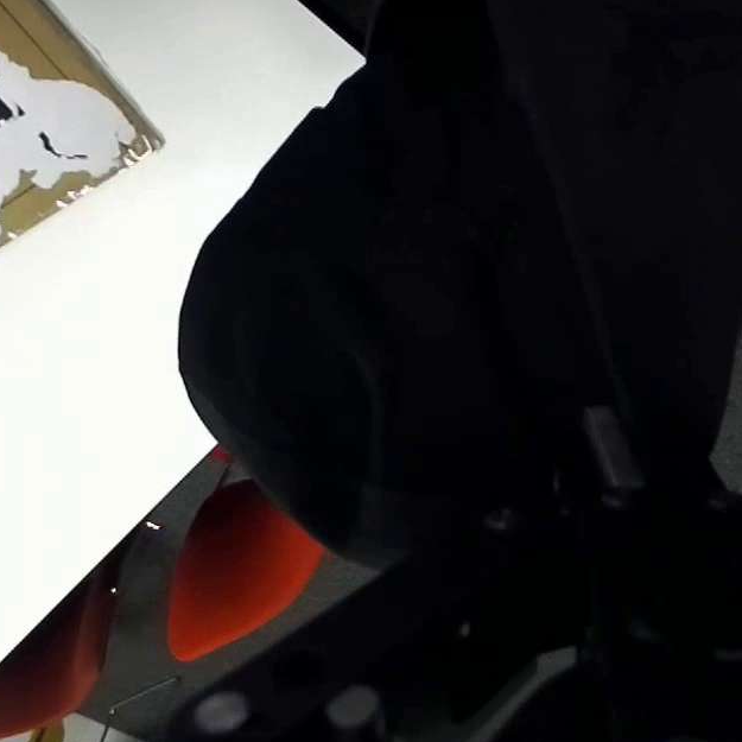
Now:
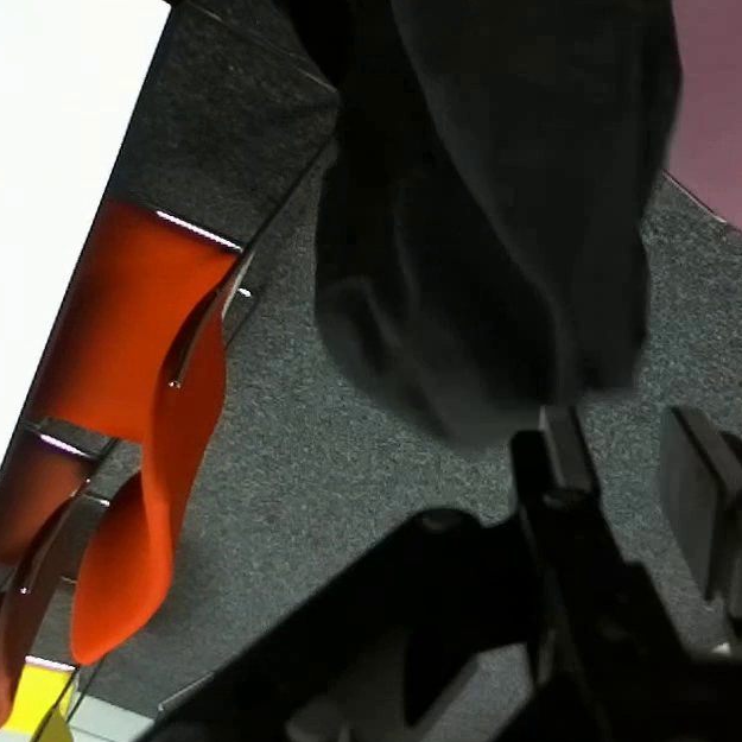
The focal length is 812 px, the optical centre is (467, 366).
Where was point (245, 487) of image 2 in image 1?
hidden
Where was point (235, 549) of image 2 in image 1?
hidden
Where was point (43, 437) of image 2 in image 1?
hidden
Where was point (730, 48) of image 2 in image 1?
out of view
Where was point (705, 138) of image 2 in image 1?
out of view
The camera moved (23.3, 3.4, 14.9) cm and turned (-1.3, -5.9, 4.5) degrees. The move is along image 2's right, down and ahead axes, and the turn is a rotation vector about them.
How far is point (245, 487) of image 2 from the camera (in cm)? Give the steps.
In image 1: hidden, so can't triangulate
Depth by eye ~ 200.1 cm
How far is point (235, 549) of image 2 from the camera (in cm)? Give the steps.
In image 1: hidden, so can't triangulate
Depth by eye ~ 220.3 cm
